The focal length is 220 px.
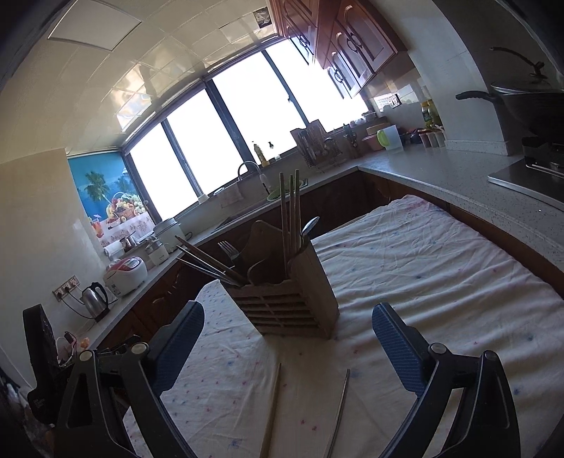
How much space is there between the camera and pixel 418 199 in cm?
52.0

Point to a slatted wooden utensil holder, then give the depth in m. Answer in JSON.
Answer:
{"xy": [293, 299], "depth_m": 0.276}

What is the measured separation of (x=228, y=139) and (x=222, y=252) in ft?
3.78

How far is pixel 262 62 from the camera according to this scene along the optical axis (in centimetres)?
157.7

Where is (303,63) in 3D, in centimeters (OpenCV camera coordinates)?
(15.5, -162.8, 147.7)

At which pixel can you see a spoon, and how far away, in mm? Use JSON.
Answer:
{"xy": [310, 226], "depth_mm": 286}

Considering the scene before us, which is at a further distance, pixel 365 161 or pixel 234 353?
pixel 365 161

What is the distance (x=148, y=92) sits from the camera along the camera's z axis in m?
1.35

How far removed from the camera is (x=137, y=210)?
197.3cm

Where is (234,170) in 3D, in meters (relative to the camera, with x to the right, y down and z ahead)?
(-0.513, -0.706, 2.022)

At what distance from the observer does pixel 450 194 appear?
1.196 feet

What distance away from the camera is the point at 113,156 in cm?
176.5

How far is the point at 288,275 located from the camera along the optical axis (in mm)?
272

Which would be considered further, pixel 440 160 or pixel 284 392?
pixel 440 160

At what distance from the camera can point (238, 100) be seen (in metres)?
1.75

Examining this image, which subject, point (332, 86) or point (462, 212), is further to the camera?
point (332, 86)

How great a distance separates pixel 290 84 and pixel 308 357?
2.16 metres

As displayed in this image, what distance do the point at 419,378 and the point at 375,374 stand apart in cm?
18.5

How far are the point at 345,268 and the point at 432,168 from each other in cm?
46.4

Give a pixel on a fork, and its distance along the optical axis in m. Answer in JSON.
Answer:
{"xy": [229, 250], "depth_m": 0.369}

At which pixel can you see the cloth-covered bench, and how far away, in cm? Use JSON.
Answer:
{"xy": [441, 282], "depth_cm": 25.8}
